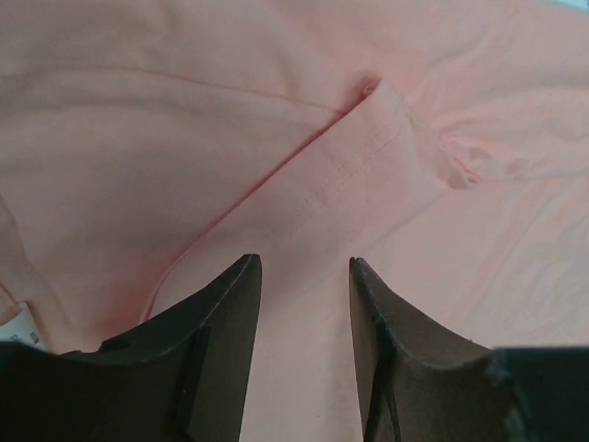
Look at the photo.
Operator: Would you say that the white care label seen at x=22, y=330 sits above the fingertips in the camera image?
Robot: No
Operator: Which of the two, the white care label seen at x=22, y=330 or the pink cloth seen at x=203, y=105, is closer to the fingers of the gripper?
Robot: The pink cloth
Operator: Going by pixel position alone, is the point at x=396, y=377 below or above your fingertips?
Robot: Below
